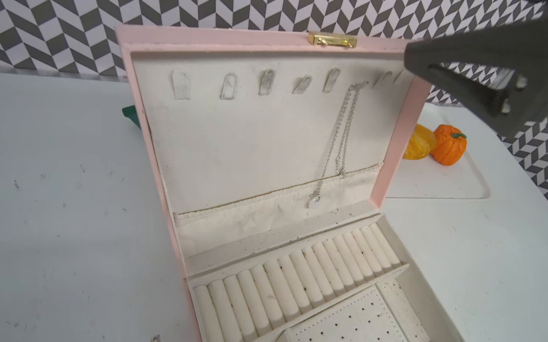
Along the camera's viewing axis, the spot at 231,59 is 0.184 metres out.
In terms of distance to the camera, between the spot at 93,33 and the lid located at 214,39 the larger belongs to the spot at 93,33.
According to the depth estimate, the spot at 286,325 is 0.252 metres from the camera.
